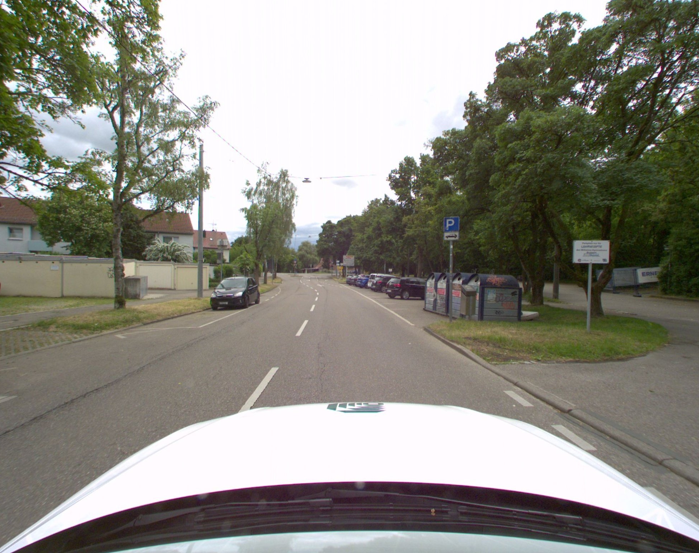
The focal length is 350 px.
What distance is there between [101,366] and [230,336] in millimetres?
3125

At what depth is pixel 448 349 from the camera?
277 inches

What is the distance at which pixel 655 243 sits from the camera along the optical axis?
30292mm

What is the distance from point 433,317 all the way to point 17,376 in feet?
35.9

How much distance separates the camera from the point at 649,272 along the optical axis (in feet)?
81.2

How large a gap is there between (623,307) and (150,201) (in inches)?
907

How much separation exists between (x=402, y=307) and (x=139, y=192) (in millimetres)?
11717

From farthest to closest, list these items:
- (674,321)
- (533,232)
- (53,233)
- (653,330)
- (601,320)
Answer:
1. (53,233)
2. (533,232)
3. (674,321)
4. (601,320)
5. (653,330)

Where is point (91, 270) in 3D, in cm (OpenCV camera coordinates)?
(-1419, -32, 1905)

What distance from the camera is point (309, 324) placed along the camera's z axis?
1095 centimetres

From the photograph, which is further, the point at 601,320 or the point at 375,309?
the point at 375,309

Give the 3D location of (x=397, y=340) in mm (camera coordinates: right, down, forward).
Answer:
(1103, 1462, 8029)

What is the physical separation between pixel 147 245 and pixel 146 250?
4315 millimetres

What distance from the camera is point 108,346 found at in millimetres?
8257

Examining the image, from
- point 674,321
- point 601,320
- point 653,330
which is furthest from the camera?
point 674,321

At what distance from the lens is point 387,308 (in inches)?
608

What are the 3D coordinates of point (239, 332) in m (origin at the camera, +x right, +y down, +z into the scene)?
(-3.03, 1.53, 9.57)

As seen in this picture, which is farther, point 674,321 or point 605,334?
point 674,321

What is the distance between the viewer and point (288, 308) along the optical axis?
1692 centimetres

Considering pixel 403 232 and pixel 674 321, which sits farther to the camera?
pixel 403 232

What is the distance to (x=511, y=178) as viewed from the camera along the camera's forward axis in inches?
342

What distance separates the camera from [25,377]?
18.9 ft

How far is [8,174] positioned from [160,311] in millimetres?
7357
